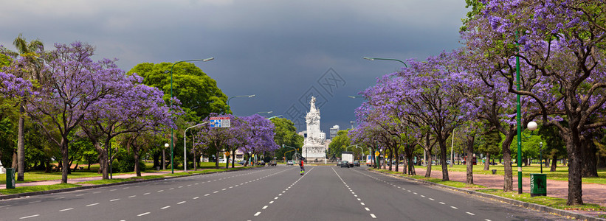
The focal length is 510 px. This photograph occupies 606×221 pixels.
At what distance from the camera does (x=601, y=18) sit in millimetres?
14992

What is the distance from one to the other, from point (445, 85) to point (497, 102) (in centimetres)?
760

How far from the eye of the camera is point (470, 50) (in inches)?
862

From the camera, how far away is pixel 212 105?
233 ft

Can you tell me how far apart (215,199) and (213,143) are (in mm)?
53433

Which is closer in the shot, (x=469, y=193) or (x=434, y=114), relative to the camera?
(x=469, y=193)

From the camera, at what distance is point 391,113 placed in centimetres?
3859

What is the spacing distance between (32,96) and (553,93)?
27760 millimetres

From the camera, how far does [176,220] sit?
44.9ft

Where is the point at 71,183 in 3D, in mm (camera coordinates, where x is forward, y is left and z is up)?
(33344, 15071, -4791)

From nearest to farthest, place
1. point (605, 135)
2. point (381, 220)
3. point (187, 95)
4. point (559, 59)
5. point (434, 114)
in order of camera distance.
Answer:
1. point (381, 220)
2. point (559, 59)
3. point (434, 114)
4. point (605, 135)
5. point (187, 95)

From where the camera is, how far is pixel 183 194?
79.7 feet

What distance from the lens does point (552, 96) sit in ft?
75.7

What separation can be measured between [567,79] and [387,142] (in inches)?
1653

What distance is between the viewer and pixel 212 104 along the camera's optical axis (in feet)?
234

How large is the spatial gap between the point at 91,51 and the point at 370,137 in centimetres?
3770

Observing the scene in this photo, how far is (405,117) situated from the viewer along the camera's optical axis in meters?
41.5

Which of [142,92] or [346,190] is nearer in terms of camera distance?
[346,190]

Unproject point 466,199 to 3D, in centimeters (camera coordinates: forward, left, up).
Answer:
(2231, -715, -388)

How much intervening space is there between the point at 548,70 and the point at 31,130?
146 ft

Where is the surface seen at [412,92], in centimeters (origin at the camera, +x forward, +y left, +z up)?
(3127, -673, 111)

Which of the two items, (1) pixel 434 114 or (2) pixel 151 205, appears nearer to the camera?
(2) pixel 151 205

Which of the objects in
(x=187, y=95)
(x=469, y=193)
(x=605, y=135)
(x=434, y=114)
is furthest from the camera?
(x=187, y=95)
